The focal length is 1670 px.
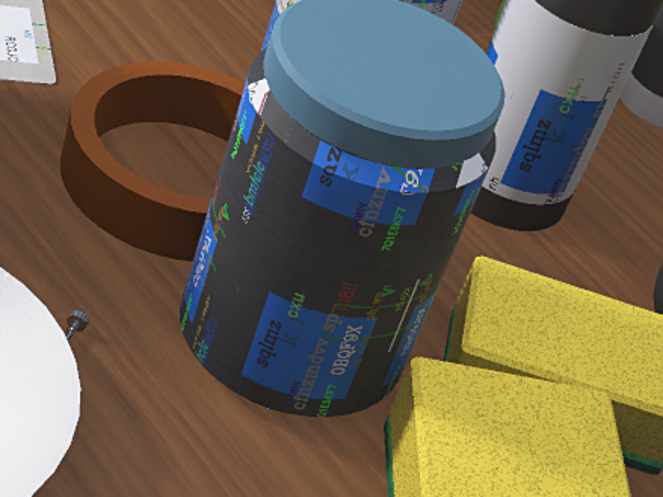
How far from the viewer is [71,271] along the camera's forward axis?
1.981 feet

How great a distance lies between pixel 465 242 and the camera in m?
0.682

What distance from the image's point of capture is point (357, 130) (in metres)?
0.500

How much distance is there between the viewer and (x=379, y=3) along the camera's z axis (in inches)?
21.70

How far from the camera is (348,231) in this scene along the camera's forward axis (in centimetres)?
51.9

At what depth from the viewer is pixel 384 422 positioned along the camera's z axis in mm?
589

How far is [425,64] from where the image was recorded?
531 millimetres

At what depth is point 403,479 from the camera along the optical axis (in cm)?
54.4

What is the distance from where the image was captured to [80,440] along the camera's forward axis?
1.784 feet
